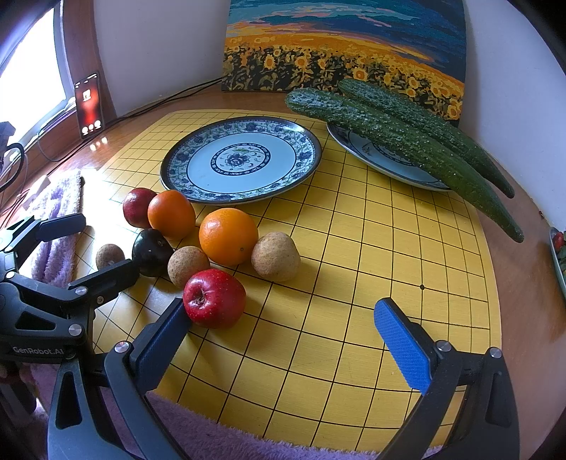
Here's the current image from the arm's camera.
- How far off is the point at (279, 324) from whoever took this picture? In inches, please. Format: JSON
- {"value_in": 4.3}
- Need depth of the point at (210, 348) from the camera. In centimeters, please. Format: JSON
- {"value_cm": 10.0}
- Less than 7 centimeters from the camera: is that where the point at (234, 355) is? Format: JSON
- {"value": false}
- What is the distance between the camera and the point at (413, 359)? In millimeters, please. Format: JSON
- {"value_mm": 62}
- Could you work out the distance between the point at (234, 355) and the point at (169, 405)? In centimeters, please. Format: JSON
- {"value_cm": 4.9}
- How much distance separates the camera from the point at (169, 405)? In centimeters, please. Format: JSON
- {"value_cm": 7.6}
